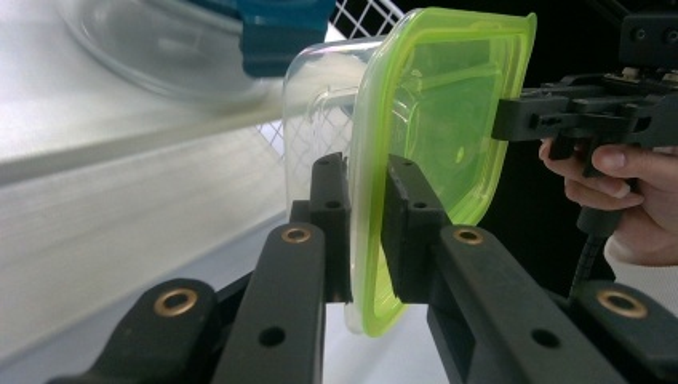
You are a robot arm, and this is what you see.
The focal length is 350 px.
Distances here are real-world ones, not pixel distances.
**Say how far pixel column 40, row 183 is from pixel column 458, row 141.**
About 35.0 cm

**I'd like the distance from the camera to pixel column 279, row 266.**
About 6.5 cm

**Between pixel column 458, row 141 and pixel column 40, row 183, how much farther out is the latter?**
About 10.7 cm

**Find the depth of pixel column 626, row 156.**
About 20.0 cm

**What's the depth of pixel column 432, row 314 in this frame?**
About 8.2 cm

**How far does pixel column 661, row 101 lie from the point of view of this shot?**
About 18.3 cm

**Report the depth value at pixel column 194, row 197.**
About 37.3 cm

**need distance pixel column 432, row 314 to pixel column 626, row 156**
About 19.3 cm

